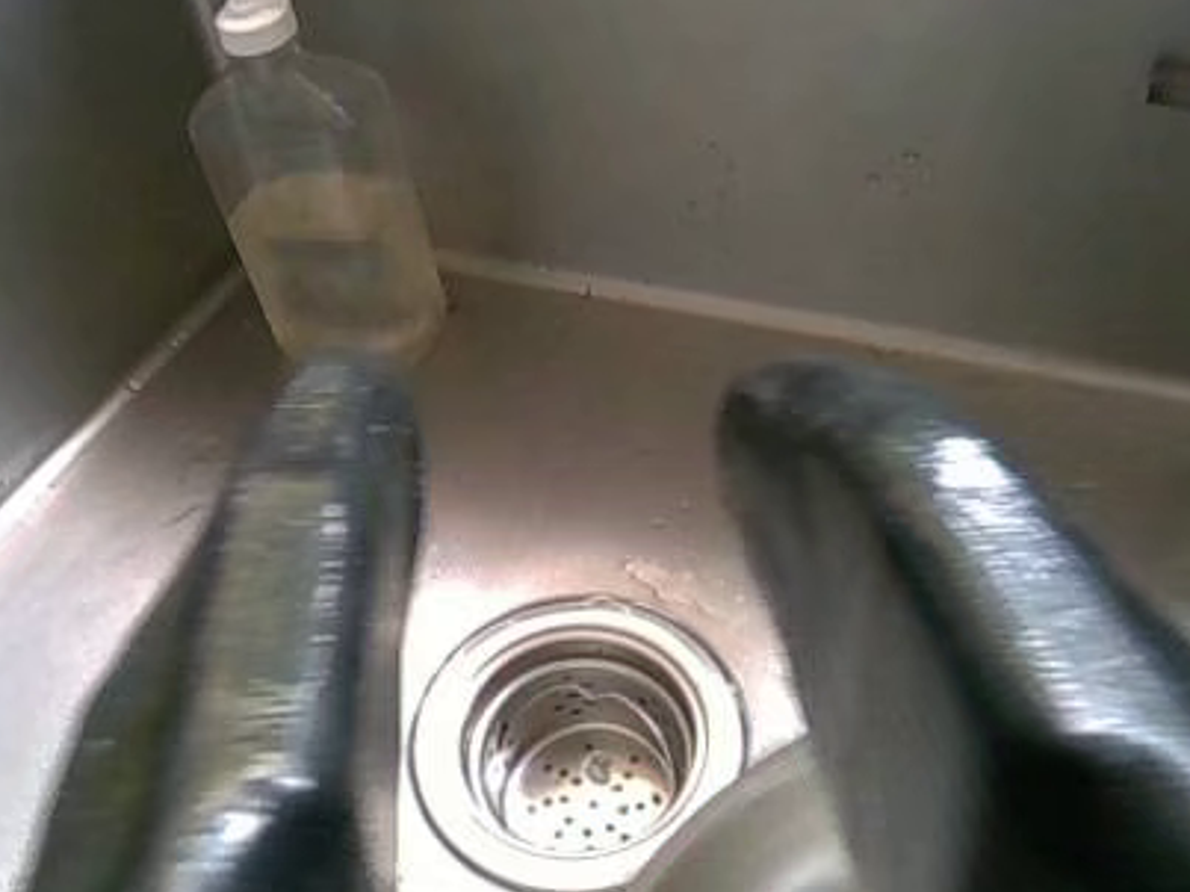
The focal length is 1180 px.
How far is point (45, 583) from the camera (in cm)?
47.3
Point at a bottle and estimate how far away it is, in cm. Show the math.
Pixel: (308, 208)
Endpoints: (218, 203), (403, 142)
Apparent size = sqrt((403 - 218)^2 + (203 - 142)^2) = 195 px
Actual size: about 8.1 cm
Distance = focal length * actual size / apparent size = 1180 * 8.1 / 195 = 49.0 cm
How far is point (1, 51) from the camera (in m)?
0.449
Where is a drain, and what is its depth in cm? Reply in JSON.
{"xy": [577, 739], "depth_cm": 39.7}
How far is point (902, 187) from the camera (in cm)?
42.4
